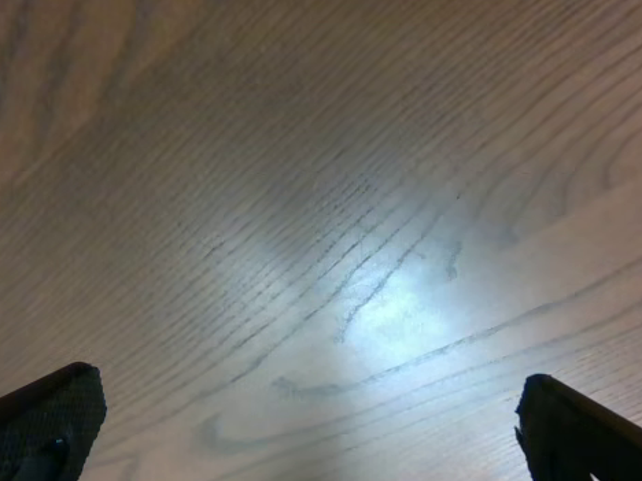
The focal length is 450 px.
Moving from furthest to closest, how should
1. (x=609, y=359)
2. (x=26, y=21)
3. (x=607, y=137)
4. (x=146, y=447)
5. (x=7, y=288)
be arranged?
(x=146, y=447), (x=609, y=359), (x=7, y=288), (x=607, y=137), (x=26, y=21)

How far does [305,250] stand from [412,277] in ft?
0.201

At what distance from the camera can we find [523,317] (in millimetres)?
260

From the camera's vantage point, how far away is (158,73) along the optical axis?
19.6 centimetres

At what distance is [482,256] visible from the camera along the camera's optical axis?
0.242m

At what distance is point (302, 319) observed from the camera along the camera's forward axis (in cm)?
25.8

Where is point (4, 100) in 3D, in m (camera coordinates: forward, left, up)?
(0.199, 0.146, 0.065)

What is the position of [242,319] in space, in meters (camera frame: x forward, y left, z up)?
(0.257, 0.046, -0.046)

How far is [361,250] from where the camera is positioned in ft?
0.781

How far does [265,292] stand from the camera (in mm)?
249

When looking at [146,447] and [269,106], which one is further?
[146,447]

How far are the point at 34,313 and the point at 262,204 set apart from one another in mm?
152

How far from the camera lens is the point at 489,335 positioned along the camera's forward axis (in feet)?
0.872

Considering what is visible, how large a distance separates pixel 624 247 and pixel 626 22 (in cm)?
11.3

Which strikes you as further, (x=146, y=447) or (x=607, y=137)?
(x=146, y=447)

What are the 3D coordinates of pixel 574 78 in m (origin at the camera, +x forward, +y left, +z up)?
(0.201, -0.113, 0.072)

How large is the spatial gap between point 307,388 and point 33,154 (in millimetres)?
202

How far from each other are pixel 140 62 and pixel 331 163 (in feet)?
0.319

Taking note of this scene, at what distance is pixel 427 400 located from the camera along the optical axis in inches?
11.37

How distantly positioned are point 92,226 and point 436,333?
0.660 feet

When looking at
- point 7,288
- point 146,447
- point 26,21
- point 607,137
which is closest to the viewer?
point 26,21

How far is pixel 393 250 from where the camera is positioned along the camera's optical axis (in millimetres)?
238
